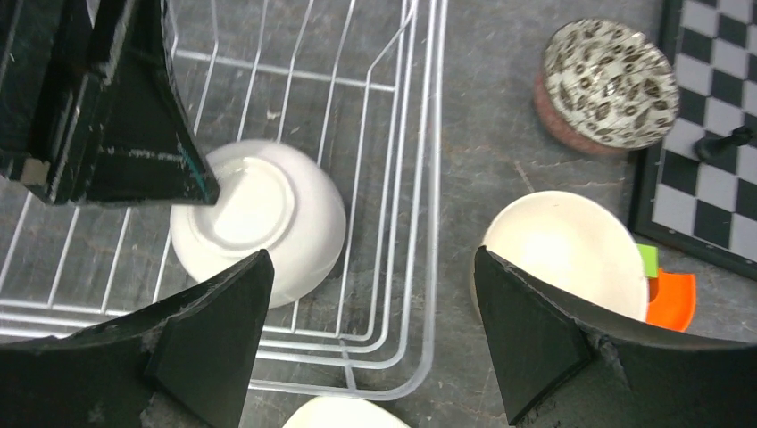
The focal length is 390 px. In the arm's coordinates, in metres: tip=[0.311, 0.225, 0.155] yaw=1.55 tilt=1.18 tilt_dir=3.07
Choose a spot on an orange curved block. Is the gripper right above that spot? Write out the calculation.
Orange curved block: pixel (671, 309)
Spot straight below the gripper: (347, 293)
Offset right in the picture ≈ 0.256 m
Offset up in the picture ≈ -0.011 m
Picture right, in the arm's axes = (cos(yaw), sin(yaw)) = (cos(1.55), sin(1.55)) = (0.021, 1.000)
Picture up, in the arm's axes = (-sin(yaw), cos(yaw)) = (-1.000, 0.021)
Move = offset right × picture right + offset up × picture up = 0.256 × (0.021, 1.000) + (-0.011) × (-1.000, 0.021) = (0.016, 0.256) m
New position = tip + move = (0.311, 0.225) + (0.016, 0.256) = (0.327, 0.481) m
Distance to move = √(0.016² + 0.256²) = 0.256 m
Lined up (within 0.02 m)? 0.256 ≥ 0.02, so no
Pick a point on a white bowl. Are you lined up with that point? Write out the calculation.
White bowl: pixel (553, 232)
Spot straight below the gripper: (347, 293)
Offset right in the picture ≈ 0.150 m
Offset up in the picture ≈ 0.044 m
Picture right, in the arm's axes = (cos(yaw), sin(yaw)) = (cos(1.55), sin(1.55)) = (0.021, 1.000)
Picture up, in the arm's axes = (-sin(yaw), cos(yaw)) = (-1.000, 0.021)
Move = offset right × picture right + offset up × picture up = 0.150 × (0.021, 1.000) + 0.044 × (-1.000, 0.021) = (-0.041, 0.151) m
New position = tip + move = (0.311, 0.225) + (-0.041, 0.151) = (0.270, 0.376) m
Distance to move = √((-0.041)² + 0.151²) = 0.156 m
Lined up (within 0.02 m)? 0.156 ≥ 0.02, so no
